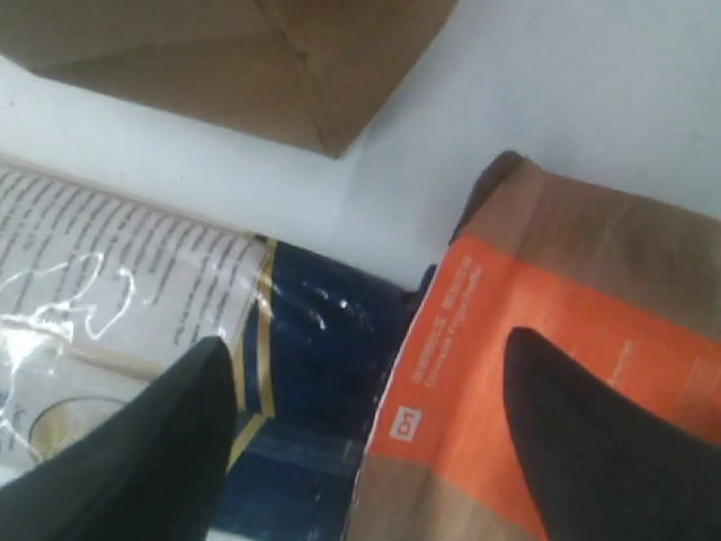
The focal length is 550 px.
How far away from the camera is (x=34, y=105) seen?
7.79 inches

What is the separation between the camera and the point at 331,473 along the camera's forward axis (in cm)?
16.4

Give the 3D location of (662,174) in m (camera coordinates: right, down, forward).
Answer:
(0.104, -0.024, 0.192)

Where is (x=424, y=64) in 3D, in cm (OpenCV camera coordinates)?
(2.3, -6.4, 19.6)

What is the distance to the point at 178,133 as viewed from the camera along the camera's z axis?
19.6 centimetres

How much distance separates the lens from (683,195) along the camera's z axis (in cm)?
19.1

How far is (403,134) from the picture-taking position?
7.62 inches

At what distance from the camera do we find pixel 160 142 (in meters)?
0.196

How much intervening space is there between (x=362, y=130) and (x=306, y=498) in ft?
0.381

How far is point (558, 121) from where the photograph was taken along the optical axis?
0.635 feet

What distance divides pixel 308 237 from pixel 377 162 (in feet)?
0.116

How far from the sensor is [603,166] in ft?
0.630

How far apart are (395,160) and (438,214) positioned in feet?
0.079

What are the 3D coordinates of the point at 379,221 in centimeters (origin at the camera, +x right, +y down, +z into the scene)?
(0.7, -0.8, 19.1)

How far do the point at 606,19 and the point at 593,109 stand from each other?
3.3 centimetres

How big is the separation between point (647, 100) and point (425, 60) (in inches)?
3.07

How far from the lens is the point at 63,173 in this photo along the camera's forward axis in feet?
0.640
